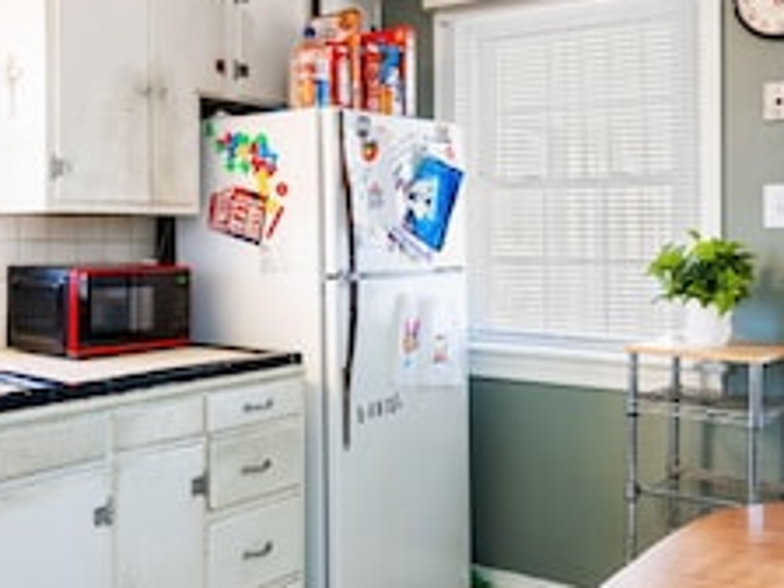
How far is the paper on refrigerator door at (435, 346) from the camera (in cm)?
336.6
